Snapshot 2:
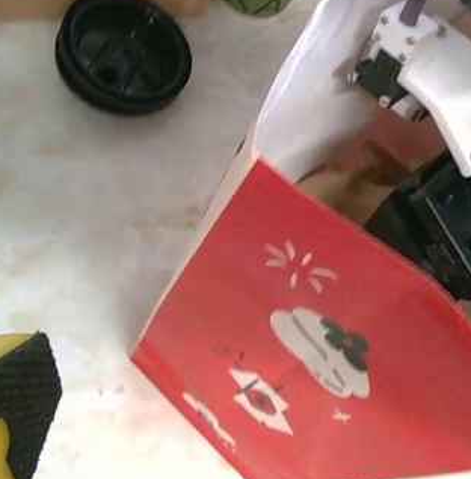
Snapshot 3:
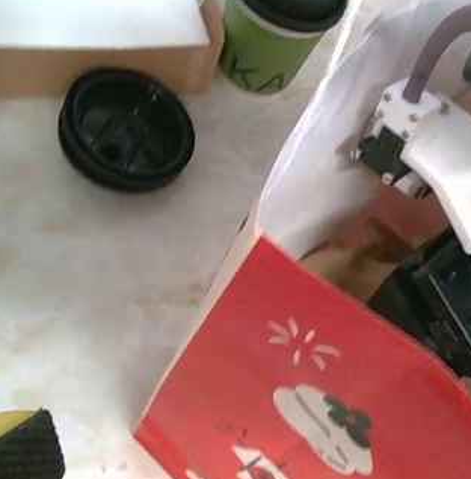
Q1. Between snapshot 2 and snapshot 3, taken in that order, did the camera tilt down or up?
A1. up

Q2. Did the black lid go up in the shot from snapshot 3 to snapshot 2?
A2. yes

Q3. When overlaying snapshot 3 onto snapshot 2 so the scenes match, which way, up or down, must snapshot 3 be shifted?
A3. up

